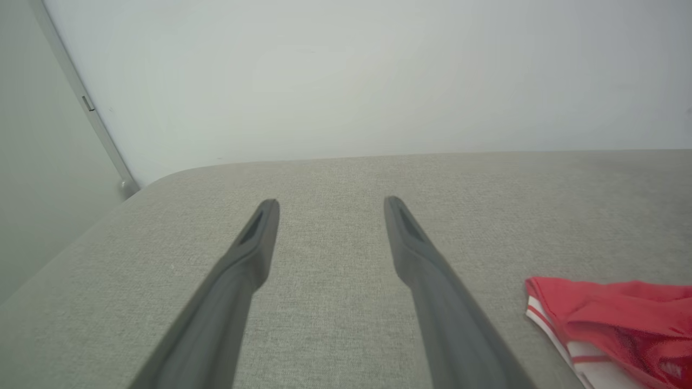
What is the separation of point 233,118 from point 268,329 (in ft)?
1.86

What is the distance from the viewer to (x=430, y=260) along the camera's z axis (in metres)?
0.07

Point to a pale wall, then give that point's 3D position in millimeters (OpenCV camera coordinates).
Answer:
[346,81], at (1, -229, 576)

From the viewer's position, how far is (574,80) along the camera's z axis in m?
0.54

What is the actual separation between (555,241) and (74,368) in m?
0.42

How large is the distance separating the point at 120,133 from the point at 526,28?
1.00 meters

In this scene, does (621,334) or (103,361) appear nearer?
(621,334)

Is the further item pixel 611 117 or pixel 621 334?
pixel 611 117

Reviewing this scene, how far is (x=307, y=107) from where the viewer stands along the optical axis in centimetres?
61.3

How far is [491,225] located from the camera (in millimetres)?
273

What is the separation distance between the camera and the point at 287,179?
1.320 feet

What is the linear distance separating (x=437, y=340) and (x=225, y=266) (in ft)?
0.19

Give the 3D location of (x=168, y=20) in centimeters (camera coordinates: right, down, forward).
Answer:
(-37.8, -35.3, 53.8)

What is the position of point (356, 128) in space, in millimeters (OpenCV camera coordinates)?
(23, -137, 629)

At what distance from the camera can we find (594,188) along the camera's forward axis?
0.31 metres

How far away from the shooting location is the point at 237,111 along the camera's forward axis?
63.3 centimetres

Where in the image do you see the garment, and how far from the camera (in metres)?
(611, 308), 0.150 metres

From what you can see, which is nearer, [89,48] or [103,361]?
[103,361]

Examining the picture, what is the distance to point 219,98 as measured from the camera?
0.62 metres
